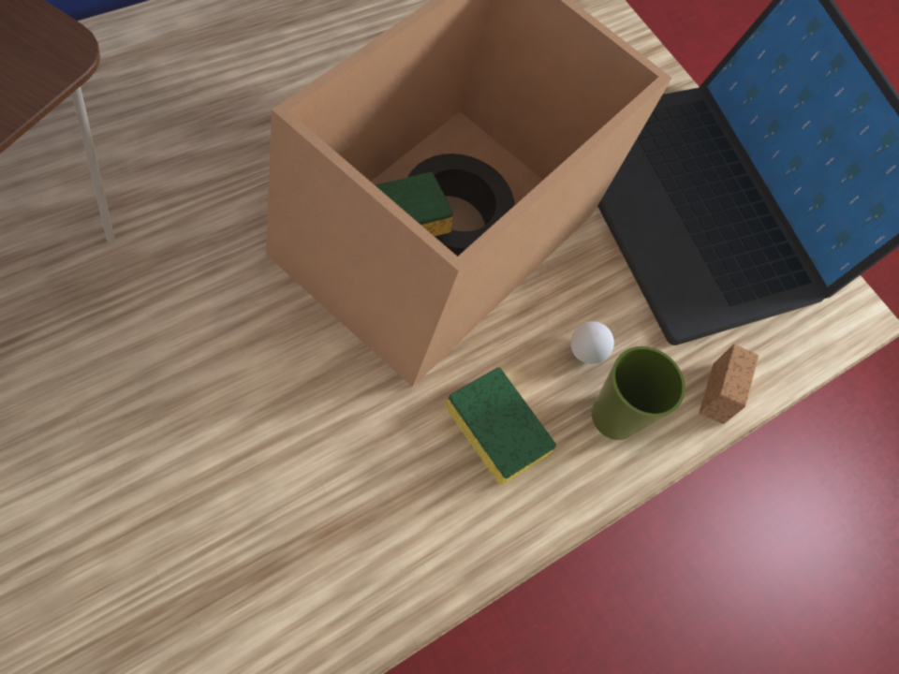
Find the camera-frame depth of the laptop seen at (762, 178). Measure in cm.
Roughly 107.8 centimeters

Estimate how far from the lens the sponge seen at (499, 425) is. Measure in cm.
Roughly 86.8 centimeters

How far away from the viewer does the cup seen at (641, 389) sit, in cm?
Roughly 90.9 centimeters

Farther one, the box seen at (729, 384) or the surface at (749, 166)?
The surface at (749, 166)

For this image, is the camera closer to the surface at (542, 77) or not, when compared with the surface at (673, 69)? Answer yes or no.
Yes

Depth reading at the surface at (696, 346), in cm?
Roughly 98.1 centimeters

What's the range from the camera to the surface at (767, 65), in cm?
Roughly 105.0 centimeters

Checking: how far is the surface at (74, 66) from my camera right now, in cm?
Roughly 66.6 centimeters

